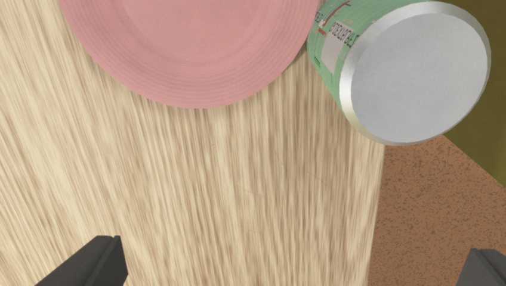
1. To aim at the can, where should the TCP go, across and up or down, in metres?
Right 0.049 meters / up 0.046 meters.
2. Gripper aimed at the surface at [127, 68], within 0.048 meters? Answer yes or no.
No.
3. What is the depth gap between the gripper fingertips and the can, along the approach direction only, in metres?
0.067 meters.
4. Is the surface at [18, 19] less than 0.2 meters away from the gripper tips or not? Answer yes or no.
No.
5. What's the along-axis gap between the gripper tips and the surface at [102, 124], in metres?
0.186 meters.
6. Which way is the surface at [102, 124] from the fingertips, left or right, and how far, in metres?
Left 0.151 meters.
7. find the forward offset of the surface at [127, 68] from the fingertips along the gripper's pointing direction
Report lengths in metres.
0.173 meters.
